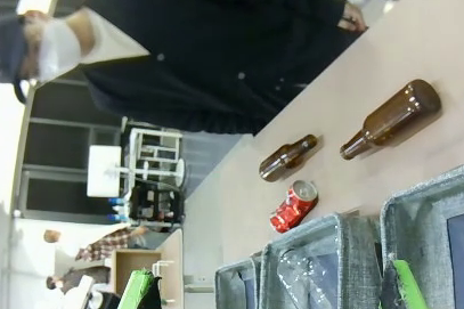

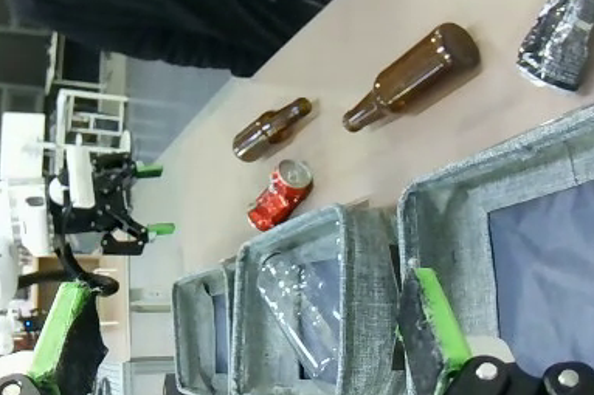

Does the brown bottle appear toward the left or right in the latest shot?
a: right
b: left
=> a
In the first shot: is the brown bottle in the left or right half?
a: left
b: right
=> b
